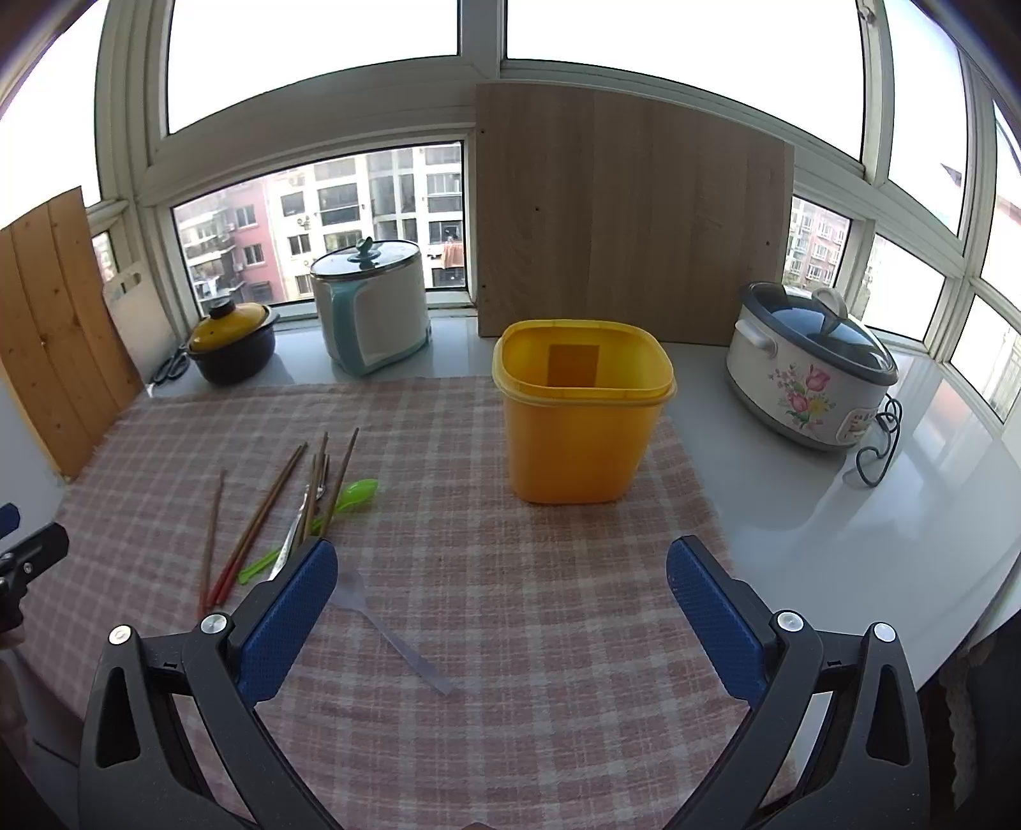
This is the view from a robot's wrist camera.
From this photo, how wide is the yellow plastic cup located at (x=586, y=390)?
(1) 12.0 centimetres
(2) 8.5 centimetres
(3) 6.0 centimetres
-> 1
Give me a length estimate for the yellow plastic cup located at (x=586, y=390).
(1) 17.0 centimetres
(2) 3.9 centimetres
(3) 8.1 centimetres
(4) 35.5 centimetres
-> 1
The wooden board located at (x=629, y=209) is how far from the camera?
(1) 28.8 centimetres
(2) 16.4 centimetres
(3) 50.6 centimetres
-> 3
